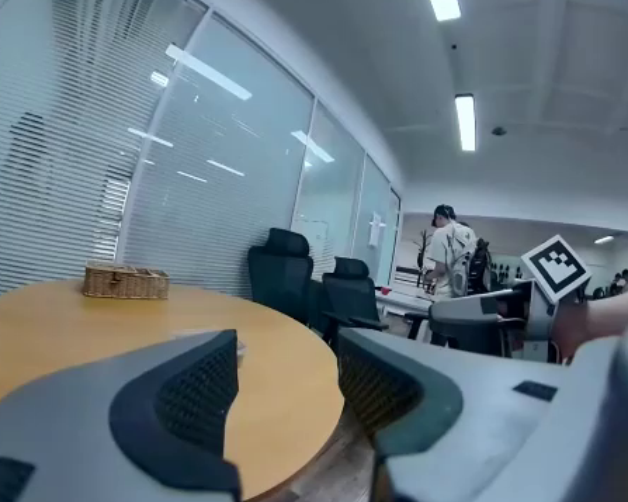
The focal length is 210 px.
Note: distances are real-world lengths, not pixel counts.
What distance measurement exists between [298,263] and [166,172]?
3.545 feet

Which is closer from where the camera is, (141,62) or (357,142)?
(141,62)

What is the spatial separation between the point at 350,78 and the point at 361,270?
7.884 ft

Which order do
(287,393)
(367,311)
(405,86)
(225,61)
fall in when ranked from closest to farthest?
(287,393), (225,61), (367,311), (405,86)

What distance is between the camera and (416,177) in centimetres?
450.1

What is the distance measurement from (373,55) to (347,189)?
1.927 m

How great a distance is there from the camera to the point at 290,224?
170.4 centimetres

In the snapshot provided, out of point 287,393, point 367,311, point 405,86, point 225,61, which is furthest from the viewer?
point 405,86

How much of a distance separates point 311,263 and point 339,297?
0.342 m

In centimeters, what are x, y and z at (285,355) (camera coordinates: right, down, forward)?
(-7.7, 30.4, 59.0)

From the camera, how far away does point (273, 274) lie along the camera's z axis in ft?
4.769

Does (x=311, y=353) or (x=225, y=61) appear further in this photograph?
(x=225, y=61)

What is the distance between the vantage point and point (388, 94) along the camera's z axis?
283.4 cm

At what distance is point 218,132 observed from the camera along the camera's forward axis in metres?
1.067

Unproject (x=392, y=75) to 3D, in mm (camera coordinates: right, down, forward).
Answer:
(1213, -2507, 2423)

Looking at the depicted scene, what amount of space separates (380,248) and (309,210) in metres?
2.069

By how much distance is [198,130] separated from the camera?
3.177 ft

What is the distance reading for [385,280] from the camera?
4.278m

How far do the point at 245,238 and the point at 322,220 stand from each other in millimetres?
912

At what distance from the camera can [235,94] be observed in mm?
1087

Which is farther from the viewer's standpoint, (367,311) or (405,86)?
(405,86)

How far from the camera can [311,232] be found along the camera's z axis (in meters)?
1.943

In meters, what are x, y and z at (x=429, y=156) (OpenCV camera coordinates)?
(2.695, -2.099, 4.336)
